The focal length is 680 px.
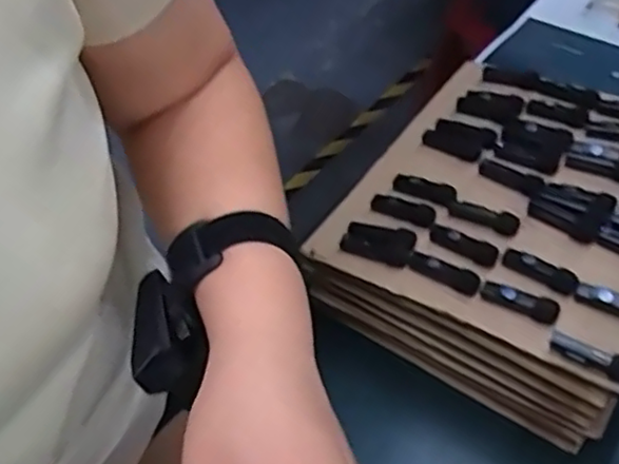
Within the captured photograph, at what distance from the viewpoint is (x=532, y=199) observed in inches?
25.42

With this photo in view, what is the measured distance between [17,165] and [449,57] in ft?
6.38

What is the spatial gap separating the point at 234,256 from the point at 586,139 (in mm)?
485

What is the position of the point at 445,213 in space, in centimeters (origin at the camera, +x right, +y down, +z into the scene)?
(12.8, -1.7, 64.3)

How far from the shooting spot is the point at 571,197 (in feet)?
2.08

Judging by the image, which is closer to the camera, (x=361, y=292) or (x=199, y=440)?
(x=199, y=440)

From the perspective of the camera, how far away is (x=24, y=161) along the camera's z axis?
0.25 metres

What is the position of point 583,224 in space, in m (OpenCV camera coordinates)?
(0.246, -0.007, 0.614)

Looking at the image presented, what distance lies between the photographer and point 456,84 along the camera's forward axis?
2.529 ft

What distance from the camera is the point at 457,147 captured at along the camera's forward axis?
2.321 feet

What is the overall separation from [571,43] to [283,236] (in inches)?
32.50

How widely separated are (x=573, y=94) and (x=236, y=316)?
1.835ft

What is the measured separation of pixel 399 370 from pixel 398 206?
170 millimetres

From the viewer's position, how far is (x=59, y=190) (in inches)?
10.70

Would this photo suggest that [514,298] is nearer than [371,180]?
Yes

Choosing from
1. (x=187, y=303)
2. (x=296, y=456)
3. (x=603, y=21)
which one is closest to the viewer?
(x=296, y=456)

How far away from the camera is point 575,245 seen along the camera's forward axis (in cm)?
60.8

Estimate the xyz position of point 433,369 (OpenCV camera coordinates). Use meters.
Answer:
(0.120, 0.133, 0.660)

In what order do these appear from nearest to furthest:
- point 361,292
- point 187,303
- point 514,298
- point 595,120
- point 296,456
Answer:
point 296,456
point 187,303
point 514,298
point 361,292
point 595,120

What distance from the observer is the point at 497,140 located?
27.66 inches

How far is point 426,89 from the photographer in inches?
77.99

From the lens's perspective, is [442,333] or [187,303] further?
[442,333]

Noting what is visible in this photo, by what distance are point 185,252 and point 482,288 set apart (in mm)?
320
